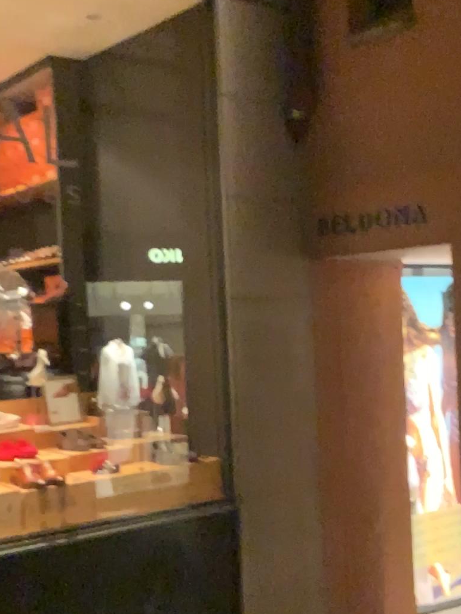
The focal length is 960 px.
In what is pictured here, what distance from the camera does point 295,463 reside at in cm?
492

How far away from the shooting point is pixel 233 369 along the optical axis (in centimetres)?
483

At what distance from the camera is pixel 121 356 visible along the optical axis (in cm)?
501

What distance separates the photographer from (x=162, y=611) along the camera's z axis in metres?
4.55

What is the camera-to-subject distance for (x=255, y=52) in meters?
4.94

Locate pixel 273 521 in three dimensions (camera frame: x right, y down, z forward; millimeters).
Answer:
(219, 1086, 4866)

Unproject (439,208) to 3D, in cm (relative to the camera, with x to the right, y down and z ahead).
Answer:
(93, -44, 426)

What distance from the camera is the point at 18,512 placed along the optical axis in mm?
4161

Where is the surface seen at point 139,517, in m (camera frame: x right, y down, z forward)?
(-0.42, 0.98, 4.49)

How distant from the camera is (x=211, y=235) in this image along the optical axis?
4.75 metres

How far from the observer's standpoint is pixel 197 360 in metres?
4.74

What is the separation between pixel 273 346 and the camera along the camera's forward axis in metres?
4.90
